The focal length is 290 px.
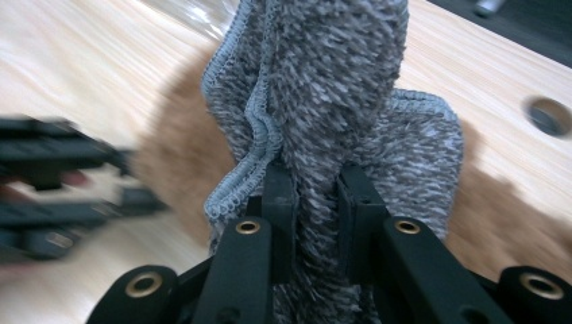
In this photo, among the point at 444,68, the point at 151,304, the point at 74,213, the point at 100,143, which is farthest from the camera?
the point at 444,68

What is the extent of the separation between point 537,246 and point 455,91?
157mm

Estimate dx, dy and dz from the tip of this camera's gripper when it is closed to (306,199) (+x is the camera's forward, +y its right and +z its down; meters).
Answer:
(-0.024, -0.002, 0.005)

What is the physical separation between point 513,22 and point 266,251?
1.80 m

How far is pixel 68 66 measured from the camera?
28.5 centimetres

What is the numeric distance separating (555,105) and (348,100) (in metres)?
0.34

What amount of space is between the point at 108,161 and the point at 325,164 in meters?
0.15

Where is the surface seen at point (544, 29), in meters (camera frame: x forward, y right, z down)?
(1.341, 1.189, -0.609)

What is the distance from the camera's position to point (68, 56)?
0.29 meters

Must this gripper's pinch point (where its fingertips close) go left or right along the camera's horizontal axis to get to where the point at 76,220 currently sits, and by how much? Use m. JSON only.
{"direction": "left", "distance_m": 0.112}

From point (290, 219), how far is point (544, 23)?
188.0 cm

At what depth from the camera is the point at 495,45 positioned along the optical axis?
1.092 feet

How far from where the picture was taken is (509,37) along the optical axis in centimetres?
130.4

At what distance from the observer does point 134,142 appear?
0.818ft

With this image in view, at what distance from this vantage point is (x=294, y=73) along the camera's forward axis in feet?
0.28

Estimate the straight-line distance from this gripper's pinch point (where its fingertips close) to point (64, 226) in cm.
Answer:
12.2

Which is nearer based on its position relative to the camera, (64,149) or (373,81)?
(373,81)

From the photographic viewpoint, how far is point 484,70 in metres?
0.31

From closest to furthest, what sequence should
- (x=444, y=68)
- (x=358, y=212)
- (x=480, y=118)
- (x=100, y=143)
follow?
(x=358, y=212)
(x=100, y=143)
(x=480, y=118)
(x=444, y=68)

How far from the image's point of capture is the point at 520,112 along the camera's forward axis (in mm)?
289

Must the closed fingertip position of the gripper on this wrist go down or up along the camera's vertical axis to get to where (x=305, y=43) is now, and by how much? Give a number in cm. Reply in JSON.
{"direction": "up", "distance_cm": 3.9}

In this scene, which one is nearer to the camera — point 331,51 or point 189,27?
point 331,51

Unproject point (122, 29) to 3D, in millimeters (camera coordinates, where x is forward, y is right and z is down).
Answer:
(313, -175, -142)

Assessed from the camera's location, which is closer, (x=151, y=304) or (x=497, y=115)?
(x=151, y=304)

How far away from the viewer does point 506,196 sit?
0.25m

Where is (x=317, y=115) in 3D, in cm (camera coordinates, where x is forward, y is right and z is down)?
(8.3, 0.9, -1.3)

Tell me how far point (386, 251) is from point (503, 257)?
0.716 feet
